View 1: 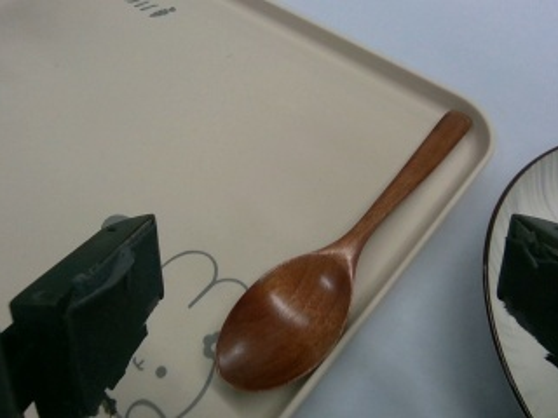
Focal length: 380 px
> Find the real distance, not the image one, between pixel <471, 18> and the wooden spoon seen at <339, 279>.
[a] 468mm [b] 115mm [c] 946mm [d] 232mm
d
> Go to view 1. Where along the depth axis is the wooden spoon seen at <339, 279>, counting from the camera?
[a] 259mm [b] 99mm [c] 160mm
c
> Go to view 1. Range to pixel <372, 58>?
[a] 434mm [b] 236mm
b
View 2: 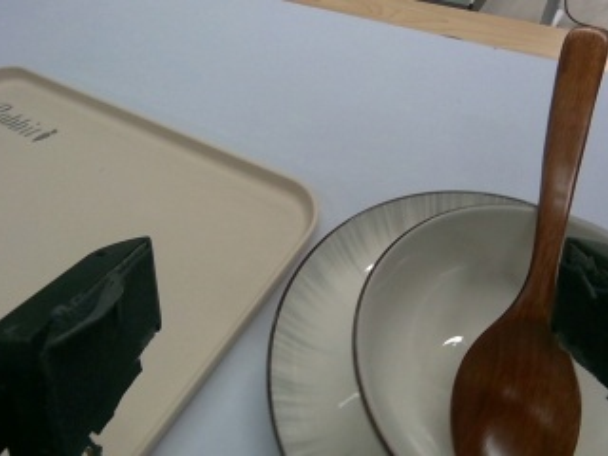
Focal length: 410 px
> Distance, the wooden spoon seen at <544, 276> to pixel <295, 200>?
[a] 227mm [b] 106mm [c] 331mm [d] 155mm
d
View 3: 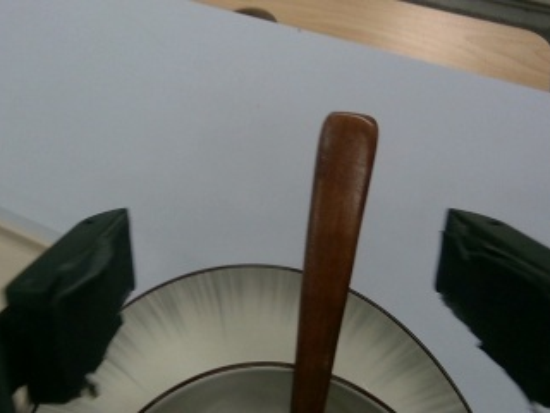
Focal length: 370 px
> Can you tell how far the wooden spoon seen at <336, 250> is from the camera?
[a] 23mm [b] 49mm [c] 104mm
c
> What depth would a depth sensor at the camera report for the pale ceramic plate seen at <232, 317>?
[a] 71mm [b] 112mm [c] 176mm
c
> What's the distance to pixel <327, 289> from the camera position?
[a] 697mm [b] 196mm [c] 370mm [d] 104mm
d
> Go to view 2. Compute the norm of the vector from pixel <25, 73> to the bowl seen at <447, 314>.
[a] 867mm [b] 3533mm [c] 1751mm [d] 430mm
d
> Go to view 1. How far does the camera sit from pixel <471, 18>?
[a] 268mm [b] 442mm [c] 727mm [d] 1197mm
a
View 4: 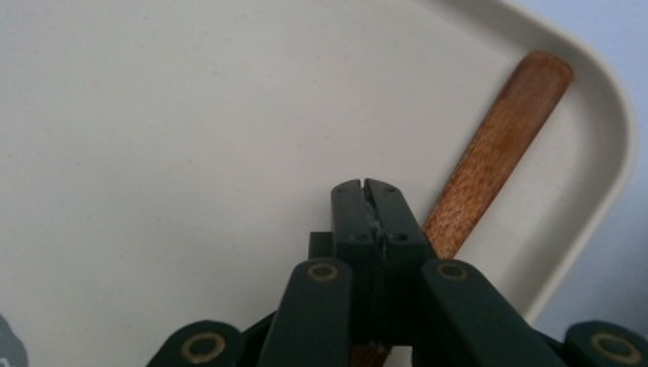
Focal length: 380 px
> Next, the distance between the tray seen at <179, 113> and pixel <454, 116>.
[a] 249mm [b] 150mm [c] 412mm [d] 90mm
d
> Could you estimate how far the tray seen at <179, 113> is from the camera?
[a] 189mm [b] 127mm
b
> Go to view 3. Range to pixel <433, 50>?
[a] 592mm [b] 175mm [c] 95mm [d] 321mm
d
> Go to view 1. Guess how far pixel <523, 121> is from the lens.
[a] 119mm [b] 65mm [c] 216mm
c
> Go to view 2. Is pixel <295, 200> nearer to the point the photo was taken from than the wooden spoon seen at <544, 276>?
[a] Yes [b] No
b
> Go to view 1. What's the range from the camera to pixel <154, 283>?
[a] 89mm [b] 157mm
a
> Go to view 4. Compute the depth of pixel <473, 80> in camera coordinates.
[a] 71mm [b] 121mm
b
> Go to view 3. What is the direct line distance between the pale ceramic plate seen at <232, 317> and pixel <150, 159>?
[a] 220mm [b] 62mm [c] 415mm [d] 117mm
d
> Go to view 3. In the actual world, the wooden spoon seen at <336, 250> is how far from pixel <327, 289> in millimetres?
11mm
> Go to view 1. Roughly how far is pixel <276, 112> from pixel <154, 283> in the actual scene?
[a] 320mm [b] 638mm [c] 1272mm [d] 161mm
d
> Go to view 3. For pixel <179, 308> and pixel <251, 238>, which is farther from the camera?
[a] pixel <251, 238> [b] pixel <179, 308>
a
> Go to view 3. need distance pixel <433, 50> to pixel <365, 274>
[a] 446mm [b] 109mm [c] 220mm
c
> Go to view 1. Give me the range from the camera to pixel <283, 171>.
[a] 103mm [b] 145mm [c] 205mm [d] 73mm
c
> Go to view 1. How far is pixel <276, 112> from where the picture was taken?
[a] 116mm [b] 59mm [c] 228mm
c
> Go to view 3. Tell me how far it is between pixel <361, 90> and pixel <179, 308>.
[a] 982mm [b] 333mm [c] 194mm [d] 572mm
c
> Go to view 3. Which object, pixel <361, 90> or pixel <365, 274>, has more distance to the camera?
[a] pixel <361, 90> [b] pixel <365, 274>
a
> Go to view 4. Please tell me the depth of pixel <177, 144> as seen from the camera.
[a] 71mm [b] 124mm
b
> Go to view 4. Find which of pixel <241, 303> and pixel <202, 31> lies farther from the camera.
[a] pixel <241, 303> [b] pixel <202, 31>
b
